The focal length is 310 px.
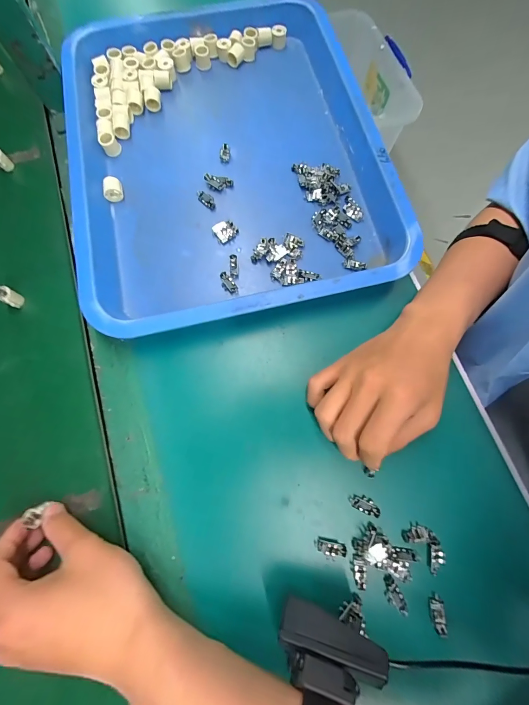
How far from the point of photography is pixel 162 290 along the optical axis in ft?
1.080

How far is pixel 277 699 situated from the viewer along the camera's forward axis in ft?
0.641

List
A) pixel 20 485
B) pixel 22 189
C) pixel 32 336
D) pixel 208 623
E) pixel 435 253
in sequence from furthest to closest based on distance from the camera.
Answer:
1. pixel 435 253
2. pixel 22 189
3. pixel 32 336
4. pixel 20 485
5. pixel 208 623

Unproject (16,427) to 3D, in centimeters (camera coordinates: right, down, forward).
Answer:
(-23.8, 7.0, 31.0)

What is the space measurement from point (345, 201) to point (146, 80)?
11.71 inches

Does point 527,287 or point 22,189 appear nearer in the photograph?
point 527,287

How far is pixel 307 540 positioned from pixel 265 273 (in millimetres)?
267

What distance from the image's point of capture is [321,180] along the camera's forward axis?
0.345 meters

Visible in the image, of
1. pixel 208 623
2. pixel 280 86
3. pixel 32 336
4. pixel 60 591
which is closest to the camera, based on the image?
pixel 60 591

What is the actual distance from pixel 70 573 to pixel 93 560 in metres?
0.014

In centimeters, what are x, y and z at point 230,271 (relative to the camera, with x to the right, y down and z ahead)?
(-3.5, -8.9, 32.8)

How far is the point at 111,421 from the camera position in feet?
1.002

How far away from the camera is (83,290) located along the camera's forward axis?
292mm

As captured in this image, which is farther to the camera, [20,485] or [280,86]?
[280,86]

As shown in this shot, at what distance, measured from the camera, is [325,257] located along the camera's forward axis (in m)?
0.337

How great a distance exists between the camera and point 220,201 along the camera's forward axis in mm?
350

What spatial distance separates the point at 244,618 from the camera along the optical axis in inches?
10.41

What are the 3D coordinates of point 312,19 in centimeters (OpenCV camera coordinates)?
(6.5, -45.0, 38.9)

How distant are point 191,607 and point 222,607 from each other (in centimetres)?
2.4

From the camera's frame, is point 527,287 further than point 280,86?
No

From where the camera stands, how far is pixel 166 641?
0.681 ft

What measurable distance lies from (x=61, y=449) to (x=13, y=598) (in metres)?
0.121

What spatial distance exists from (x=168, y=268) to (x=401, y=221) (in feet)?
0.823
